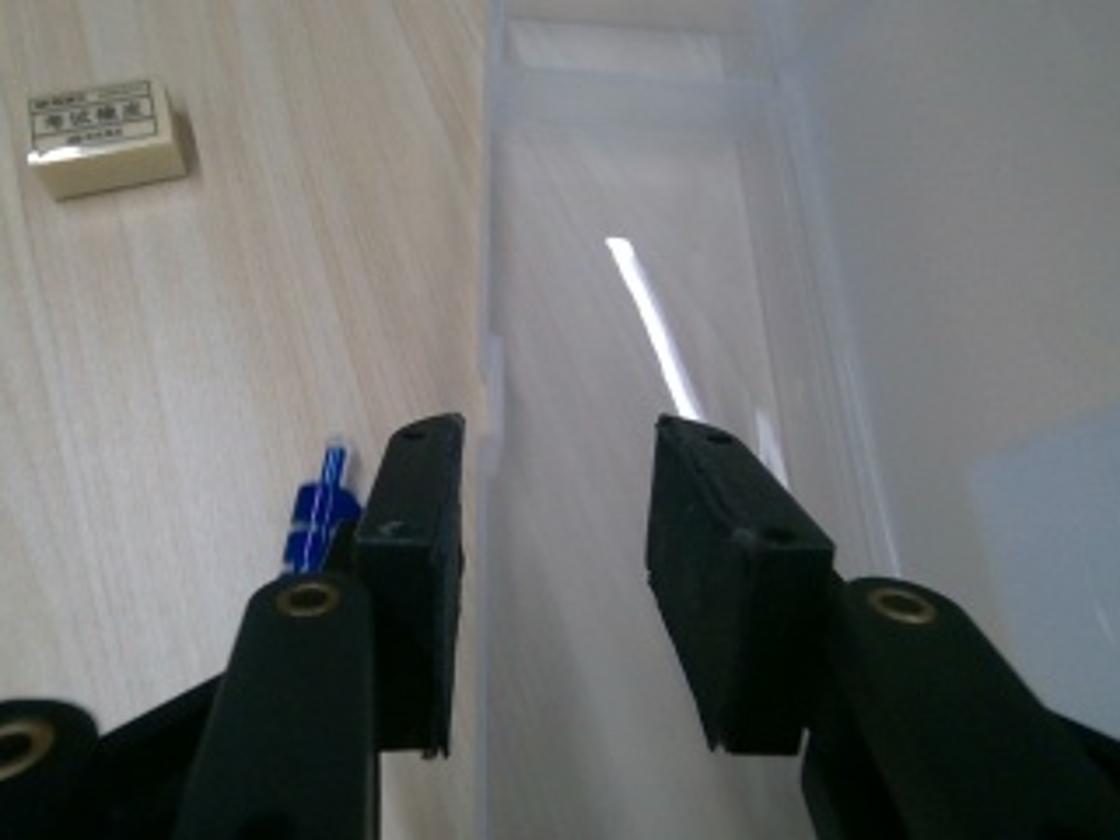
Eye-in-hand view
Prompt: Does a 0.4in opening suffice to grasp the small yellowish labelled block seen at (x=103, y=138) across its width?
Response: No.

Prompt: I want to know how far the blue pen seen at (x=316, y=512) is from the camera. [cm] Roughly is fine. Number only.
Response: 15

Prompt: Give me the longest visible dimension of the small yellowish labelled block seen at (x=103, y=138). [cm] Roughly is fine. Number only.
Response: 3

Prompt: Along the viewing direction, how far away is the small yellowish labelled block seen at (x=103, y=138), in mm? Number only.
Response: 172

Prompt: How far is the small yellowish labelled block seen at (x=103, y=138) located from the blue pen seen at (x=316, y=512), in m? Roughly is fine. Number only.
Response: 0.10

